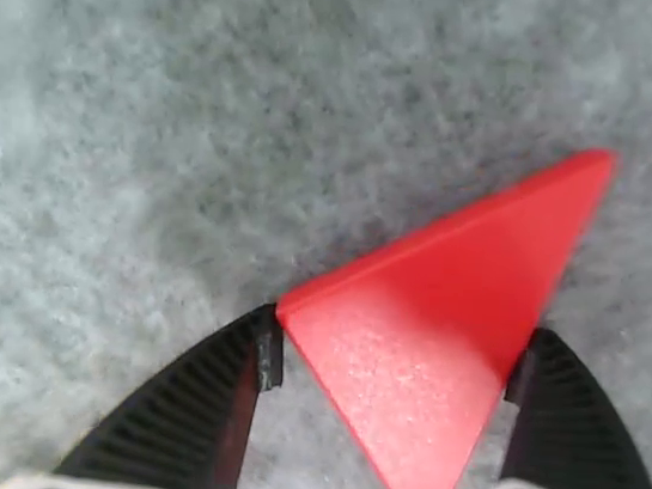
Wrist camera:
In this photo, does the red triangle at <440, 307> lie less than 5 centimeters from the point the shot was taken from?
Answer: no
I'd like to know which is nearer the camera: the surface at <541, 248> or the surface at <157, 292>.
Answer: surface at <541, 248>
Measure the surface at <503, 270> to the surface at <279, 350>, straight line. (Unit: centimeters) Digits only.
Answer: 4.9
